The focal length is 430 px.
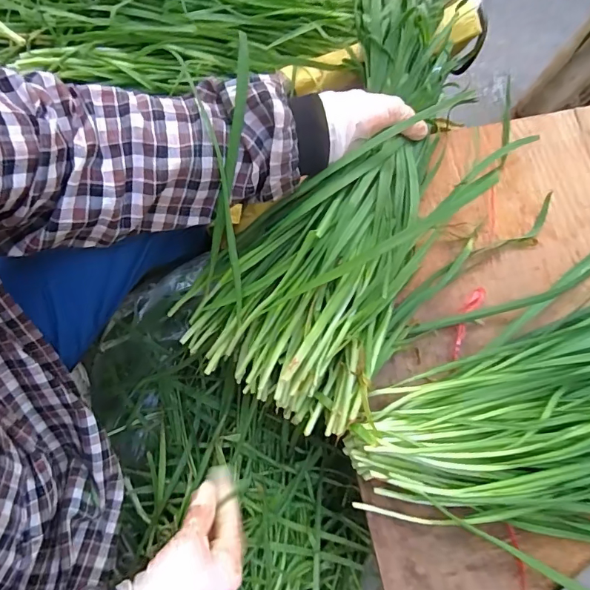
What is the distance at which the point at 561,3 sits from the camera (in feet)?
3.061

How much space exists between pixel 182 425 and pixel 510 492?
0.346m

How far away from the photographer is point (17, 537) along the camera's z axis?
0.334 m

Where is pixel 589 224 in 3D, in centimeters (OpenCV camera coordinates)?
(29.0, -7.3, 46.0)

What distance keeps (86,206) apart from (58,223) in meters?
0.022

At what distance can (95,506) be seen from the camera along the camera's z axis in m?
0.423

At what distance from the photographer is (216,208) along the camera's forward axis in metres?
0.351

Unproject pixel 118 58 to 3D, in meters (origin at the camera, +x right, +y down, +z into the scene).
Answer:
(-0.182, -0.243, 0.409)

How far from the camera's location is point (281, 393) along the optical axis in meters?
0.366

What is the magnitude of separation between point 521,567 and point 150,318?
447 millimetres

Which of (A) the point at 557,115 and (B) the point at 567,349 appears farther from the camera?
(A) the point at 557,115

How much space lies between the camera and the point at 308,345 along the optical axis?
1.179 ft

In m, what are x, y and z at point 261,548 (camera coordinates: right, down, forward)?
(-0.040, 0.271, 0.482)

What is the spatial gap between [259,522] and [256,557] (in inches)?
1.27

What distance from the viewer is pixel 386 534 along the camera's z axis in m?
0.400

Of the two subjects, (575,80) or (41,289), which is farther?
(575,80)

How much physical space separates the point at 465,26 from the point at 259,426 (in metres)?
0.520

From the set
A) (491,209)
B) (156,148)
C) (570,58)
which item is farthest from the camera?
(570,58)

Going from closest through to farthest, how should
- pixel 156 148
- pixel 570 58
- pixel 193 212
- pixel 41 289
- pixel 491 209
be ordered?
pixel 156 148 → pixel 193 212 → pixel 41 289 → pixel 491 209 → pixel 570 58

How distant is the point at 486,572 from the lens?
0.408m

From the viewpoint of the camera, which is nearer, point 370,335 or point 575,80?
point 370,335

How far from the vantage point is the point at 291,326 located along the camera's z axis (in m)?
0.372

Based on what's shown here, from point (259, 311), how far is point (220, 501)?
0.189 m
